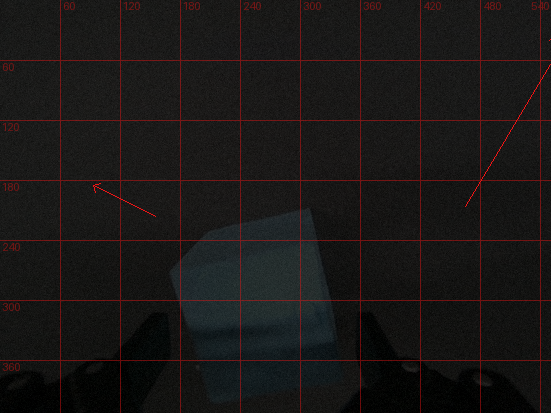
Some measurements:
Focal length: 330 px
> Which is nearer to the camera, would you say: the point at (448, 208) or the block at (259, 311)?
Pretty sure it's the block at (259, 311).
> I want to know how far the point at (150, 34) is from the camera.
Roughly 166 mm from the viewpoint.
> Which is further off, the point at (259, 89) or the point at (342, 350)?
The point at (342, 350) lies farther out.
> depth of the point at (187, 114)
Approximately 173 mm.
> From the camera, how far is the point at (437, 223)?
The depth is 178 mm.
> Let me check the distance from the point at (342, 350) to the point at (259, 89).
Approximately 154 mm.
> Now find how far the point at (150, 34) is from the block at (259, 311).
The distance is about 144 mm.
